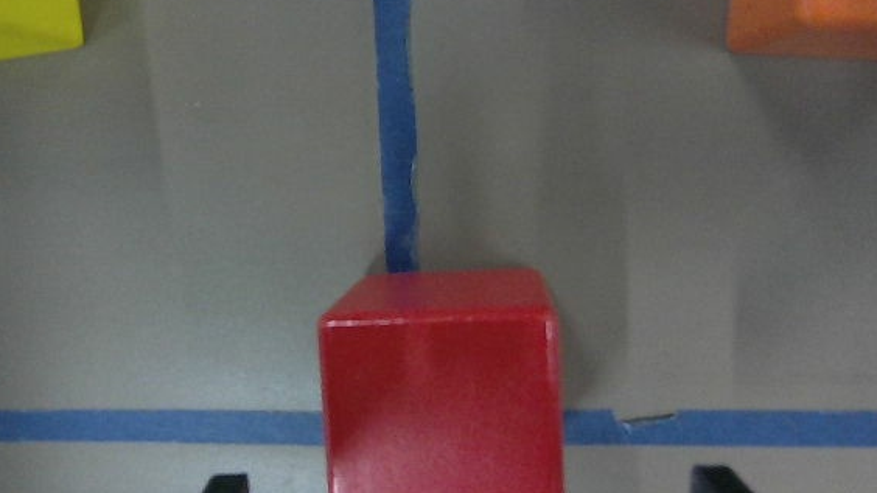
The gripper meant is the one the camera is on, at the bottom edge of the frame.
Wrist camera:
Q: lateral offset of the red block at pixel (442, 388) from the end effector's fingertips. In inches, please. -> 0.2 inches to the left
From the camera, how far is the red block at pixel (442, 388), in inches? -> About 5.8 inches
